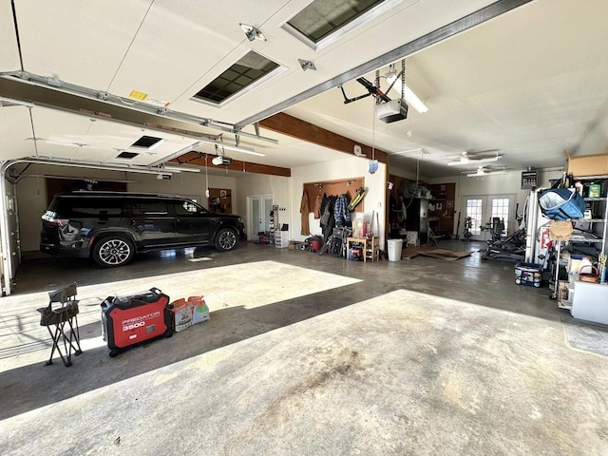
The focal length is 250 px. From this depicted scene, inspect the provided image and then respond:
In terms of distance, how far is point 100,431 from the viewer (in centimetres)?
148

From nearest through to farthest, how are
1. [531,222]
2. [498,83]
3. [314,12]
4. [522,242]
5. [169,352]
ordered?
1. [314,12]
2. [169,352]
3. [498,83]
4. [531,222]
5. [522,242]

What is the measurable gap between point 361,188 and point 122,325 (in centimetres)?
599

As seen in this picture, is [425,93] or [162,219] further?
[162,219]

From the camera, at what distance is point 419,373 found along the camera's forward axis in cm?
199

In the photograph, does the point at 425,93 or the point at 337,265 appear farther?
the point at 337,265

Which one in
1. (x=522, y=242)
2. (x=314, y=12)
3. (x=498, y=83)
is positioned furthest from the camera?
(x=522, y=242)

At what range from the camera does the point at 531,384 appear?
1878mm

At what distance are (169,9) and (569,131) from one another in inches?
266

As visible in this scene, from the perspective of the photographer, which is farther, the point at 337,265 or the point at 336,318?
the point at 337,265

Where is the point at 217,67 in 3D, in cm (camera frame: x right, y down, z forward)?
(-61, -112, 175)

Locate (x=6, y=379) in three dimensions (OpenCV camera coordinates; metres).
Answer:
(-2.34, 1.19, 1.96)

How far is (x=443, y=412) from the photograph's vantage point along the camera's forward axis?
1.61 meters

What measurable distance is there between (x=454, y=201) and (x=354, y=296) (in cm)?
956

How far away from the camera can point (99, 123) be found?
2824mm

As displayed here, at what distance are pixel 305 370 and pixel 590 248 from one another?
16.1 feet

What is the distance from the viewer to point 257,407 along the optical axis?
1658 millimetres

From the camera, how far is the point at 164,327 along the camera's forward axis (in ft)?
8.42

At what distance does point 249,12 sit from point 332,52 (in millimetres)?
578

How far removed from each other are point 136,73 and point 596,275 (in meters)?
5.18

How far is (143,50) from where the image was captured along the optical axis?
1504mm

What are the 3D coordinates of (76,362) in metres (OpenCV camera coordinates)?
(-2.00, 1.18, 2.20)

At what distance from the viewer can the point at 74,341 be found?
254 centimetres
